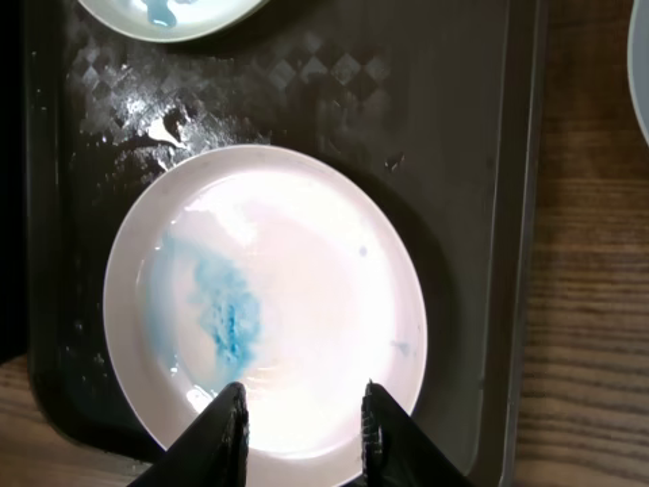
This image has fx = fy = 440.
Along the approach axis only, how far from the fingertips to the dirty plate at x=264, y=296?
A. 6.2cm
B. 13.6cm
Answer: B.
How far away from the fingertips is the dark brown rectangular tray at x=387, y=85?
A. 42.9cm
B. 68.4cm
C. 26.9cm
D. 16.9cm
Answer: D.
How far left/right must the TCP travel to sit in line with the dirty plate at x=264, y=296?
A. left by 2.3cm
B. right by 2.3cm
Answer: A.
